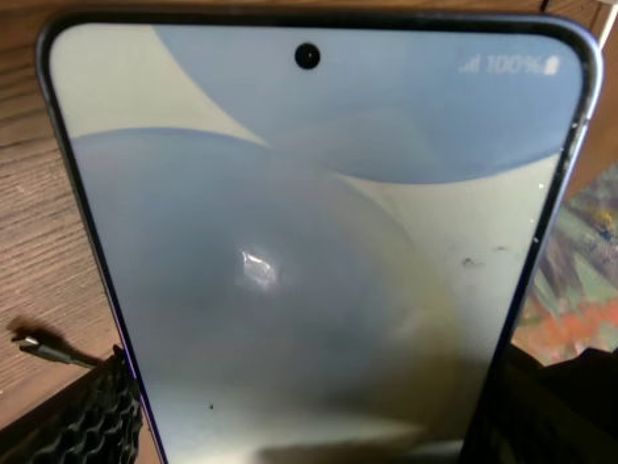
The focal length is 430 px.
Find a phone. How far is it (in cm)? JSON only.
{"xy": [320, 154], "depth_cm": 6.5}
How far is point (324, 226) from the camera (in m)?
0.071
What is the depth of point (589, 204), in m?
0.873
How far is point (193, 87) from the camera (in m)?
0.061
